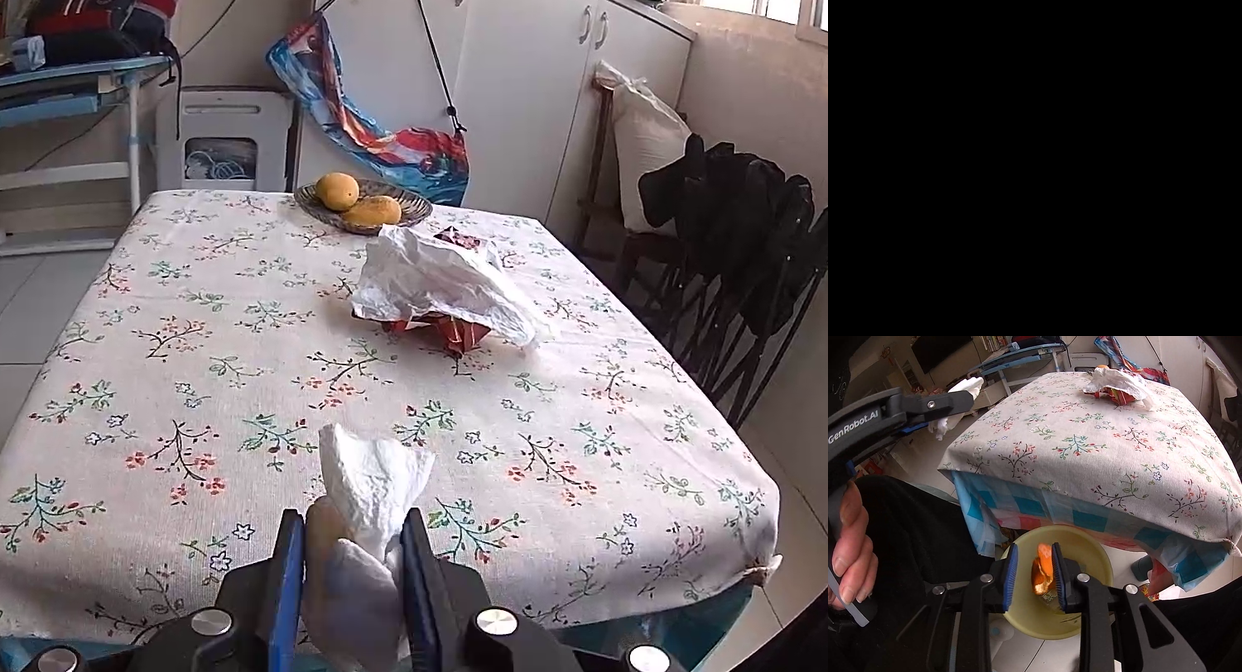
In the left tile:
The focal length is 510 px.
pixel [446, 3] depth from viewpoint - 114.3 centimeters
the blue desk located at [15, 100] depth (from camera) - 80.4 centimeters
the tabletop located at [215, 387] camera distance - 27.8 centimeters
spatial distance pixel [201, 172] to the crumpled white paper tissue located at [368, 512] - 136.2 centimeters
